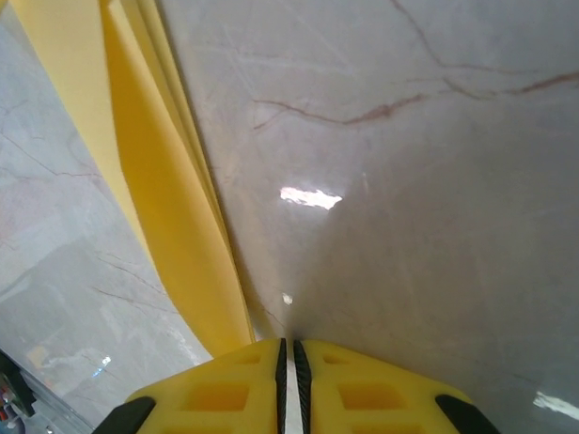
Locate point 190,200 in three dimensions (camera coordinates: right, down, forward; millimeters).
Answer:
(-22, -4, 82)

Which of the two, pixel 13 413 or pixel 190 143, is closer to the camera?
pixel 190 143

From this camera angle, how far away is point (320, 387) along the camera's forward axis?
0.213ft

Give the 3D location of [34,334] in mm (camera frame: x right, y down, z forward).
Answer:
(-167, 77, 238)

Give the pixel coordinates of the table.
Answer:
[415,226]

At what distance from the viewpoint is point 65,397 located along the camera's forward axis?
0.272m

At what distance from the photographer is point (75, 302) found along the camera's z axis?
16.7cm

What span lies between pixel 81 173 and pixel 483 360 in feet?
0.380

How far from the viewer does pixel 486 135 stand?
0.050 meters

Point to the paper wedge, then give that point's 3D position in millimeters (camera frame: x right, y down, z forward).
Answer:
(151, 179), at (-31, -8, 83)

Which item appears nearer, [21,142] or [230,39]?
[230,39]

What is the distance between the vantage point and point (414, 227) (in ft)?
0.201

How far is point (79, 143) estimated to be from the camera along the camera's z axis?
0.346ft

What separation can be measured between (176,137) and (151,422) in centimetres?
5.2

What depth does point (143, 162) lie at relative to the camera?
0.082 metres

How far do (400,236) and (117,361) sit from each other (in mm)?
161

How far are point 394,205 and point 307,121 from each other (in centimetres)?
2.0

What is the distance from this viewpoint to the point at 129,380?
0.576 feet

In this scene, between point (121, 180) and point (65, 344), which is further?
point (65, 344)
